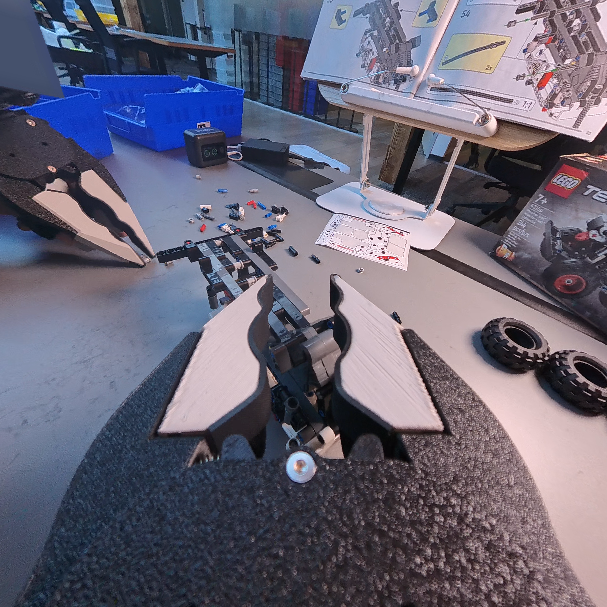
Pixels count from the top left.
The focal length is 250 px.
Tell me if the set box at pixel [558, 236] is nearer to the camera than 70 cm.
Yes
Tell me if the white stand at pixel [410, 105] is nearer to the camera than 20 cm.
No
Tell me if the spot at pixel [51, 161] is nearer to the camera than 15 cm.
No
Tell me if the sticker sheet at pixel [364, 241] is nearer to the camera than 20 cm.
No
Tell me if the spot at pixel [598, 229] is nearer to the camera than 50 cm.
Yes
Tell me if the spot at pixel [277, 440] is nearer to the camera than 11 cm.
No
